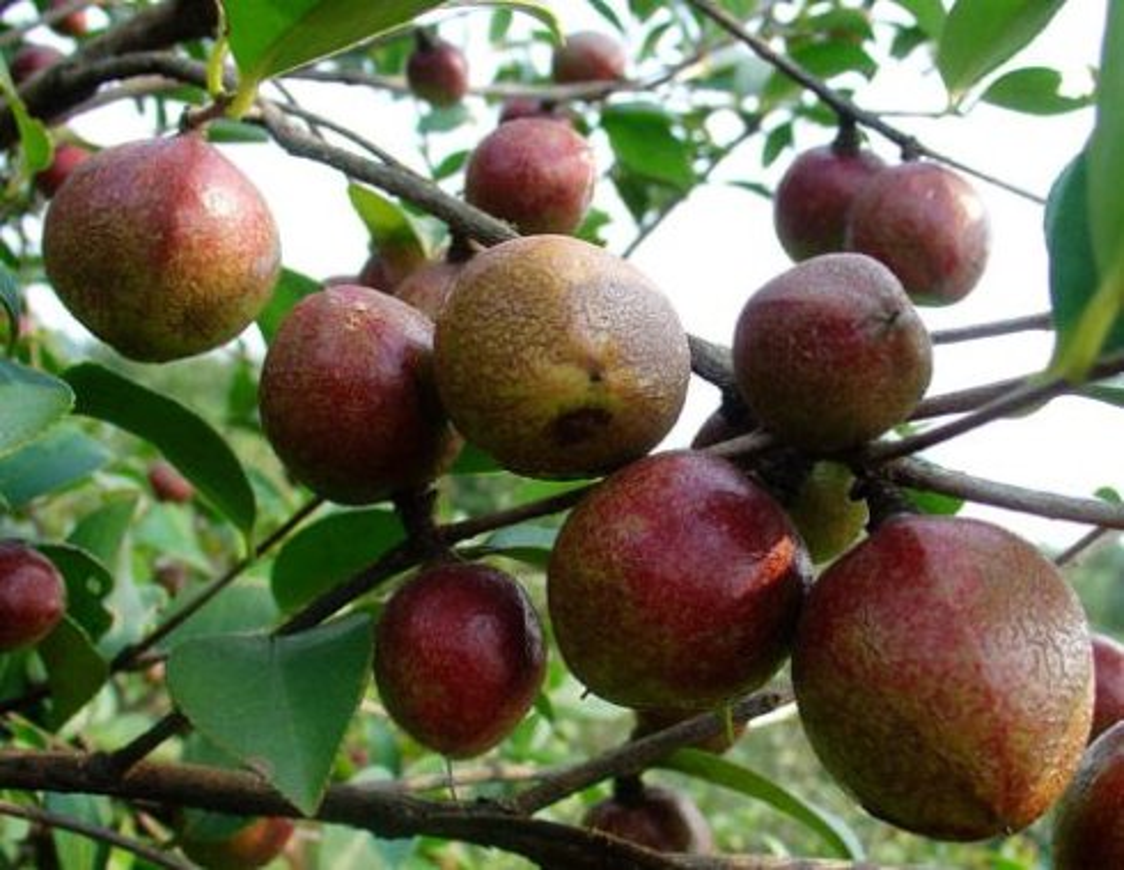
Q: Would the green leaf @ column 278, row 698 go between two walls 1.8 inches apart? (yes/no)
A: Yes
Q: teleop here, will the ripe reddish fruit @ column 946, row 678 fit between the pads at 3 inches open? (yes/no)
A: Yes
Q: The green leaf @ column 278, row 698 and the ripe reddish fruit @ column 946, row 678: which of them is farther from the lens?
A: The green leaf
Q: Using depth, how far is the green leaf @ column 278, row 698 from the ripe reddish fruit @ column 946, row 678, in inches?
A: 4.0 inches
